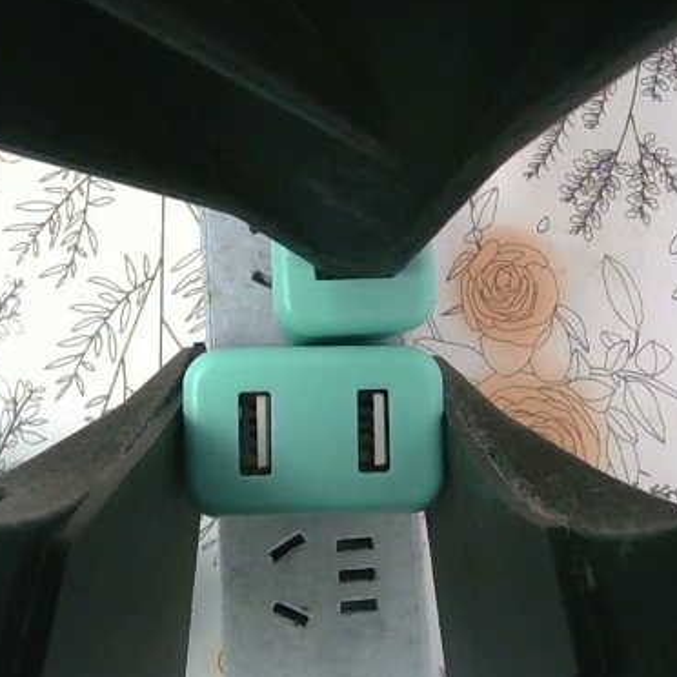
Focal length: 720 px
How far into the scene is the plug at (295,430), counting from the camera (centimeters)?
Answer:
~10.9 centimeters
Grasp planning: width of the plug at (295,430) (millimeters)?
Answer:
~25 millimeters
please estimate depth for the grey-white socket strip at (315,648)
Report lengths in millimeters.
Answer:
~149 millimeters
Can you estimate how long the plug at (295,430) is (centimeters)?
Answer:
~3.9 centimeters
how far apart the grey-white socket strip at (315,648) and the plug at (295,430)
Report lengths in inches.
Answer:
~2.7 inches
